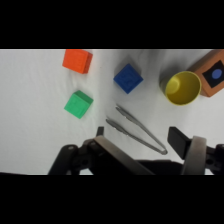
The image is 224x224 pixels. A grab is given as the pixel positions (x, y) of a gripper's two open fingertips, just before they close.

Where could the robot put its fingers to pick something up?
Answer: [[117, 88], [138, 68]]

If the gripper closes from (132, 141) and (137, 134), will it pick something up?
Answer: Yes

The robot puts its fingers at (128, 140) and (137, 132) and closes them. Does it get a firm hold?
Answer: Yes

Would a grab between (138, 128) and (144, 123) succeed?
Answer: Yes

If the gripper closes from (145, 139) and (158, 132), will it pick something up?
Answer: No

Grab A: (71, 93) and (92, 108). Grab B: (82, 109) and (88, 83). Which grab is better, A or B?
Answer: A

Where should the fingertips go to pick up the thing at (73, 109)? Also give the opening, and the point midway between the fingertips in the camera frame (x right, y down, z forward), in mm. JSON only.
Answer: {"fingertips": [[69, 96], [90, 111]], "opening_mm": 78, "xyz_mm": [-97, -29, 368]}

